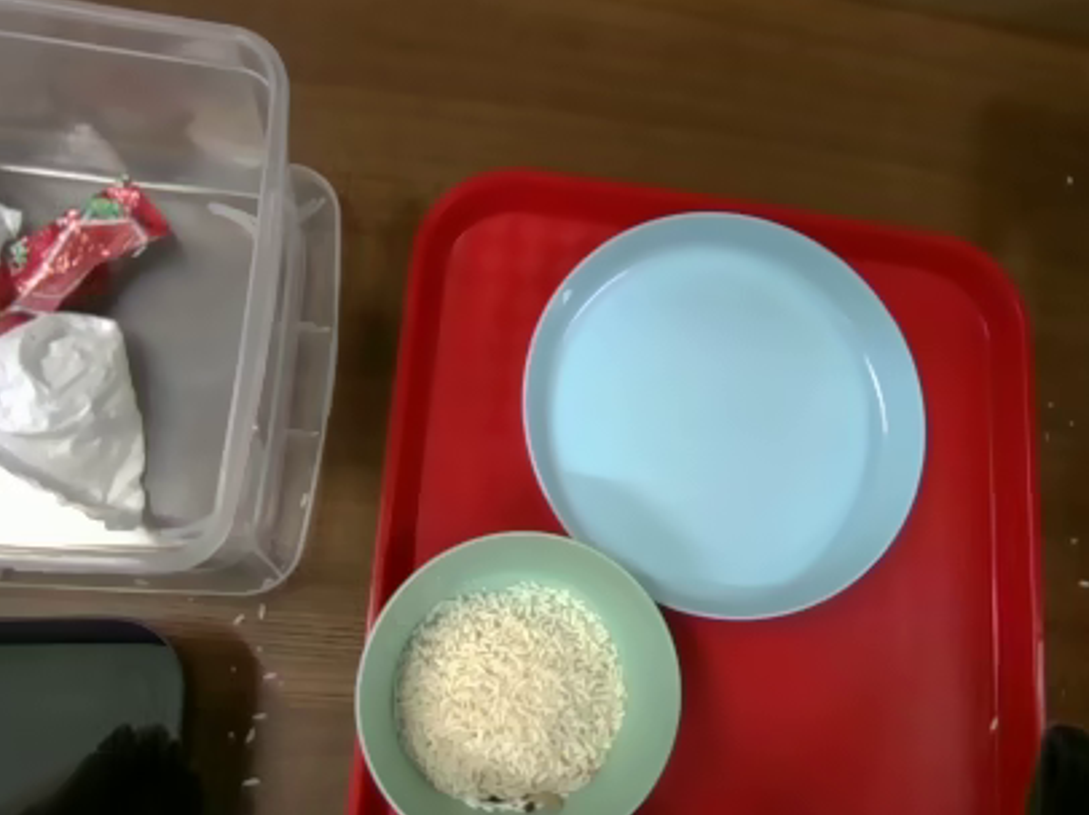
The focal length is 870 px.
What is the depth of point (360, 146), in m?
0.40
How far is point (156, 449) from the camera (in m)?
0.35
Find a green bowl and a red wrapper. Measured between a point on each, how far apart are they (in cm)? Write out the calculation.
Green bowl: pixel (524, 556), depth ≈ 34.5 cm
Red wrapper: pixel (49, 274), depth ≈ 34.4 cm
Difference in the image plane ≈ 22.1 cm
Depth difference = 34.5 − 34.4 = 0.1 cm
Straight-line distance = √(difference in the image plane² + depth difference²) = √(22.1² + 0.1²) = 22.1 cm
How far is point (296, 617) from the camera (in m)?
0.36
